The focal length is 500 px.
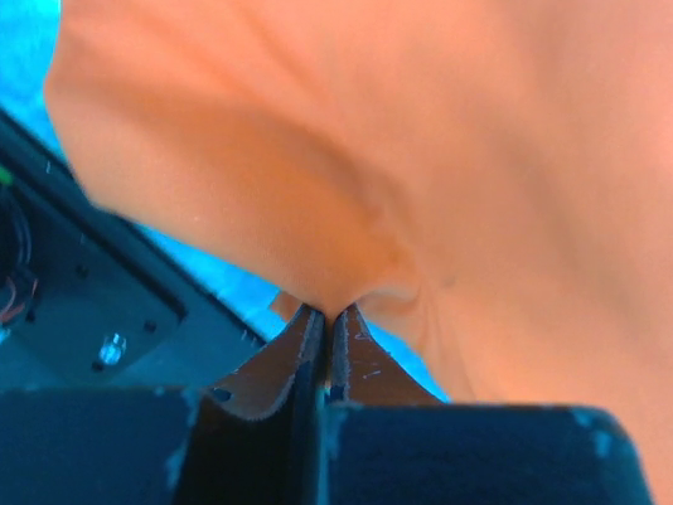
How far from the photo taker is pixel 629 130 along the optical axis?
0.636 ft

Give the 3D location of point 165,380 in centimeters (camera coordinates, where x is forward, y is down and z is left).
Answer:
(26.6, 6.9, 9.1)

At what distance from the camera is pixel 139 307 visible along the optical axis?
0.786 feet

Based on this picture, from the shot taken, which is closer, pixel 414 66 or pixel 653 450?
pixel 414 66

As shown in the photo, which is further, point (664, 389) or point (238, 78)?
point (664, 389)

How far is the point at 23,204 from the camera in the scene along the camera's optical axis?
0.208m

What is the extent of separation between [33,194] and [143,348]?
8.9cm

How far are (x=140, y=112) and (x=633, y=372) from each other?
252 millimetres

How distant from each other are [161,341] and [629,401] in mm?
241

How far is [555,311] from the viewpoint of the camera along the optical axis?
0.776ft

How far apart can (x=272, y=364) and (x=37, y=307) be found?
198mm

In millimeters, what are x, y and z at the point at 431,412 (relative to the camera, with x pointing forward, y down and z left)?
(33, 11, -6)

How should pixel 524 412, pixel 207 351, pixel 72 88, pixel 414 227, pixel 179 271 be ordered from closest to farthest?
pixel 524 412 → pixel 72 88 → pixel 414 227 → pixel 179 271 → pixel 207 351

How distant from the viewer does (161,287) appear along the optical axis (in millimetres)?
241

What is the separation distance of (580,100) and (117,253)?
0.211m

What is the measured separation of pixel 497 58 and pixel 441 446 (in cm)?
18.4

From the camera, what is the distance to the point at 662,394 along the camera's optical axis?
0.244 metres

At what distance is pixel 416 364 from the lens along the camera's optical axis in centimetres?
25.4

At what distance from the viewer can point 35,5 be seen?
0.184 metres

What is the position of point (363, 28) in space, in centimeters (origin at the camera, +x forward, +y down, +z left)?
(18.1, -8.3, -1.0)

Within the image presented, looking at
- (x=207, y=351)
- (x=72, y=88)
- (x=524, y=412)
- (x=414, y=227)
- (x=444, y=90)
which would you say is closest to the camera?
(x=524, y=412)

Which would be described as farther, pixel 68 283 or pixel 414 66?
pixel 68 283

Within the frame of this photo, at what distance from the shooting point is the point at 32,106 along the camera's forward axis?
0.657 ft
